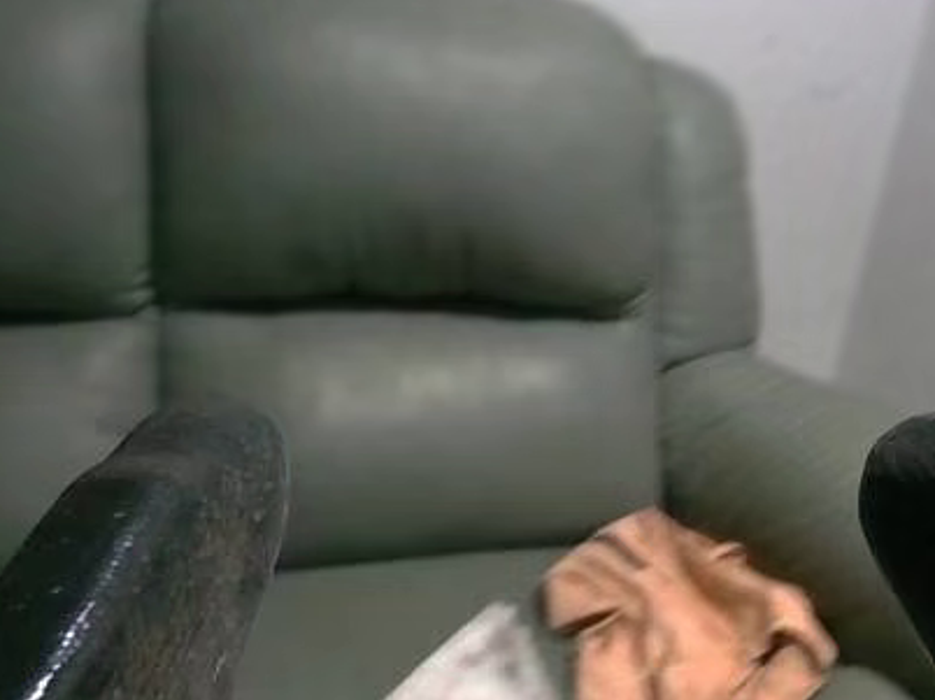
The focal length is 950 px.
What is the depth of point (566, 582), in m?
0.818
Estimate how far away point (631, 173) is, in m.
0.989
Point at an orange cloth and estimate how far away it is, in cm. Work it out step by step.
Position in the image: (694, 643)
Edge pixels: (553, 627), (815, 617)
Size in the image = √((815 − 553)² + (627 − 617)²) = 262 px
Real size ≈ 21.8 cm
Depth = focal length × real size / size in the image = 950 × 21.8 / 262 = 79.0 cm
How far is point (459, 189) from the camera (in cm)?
89.7
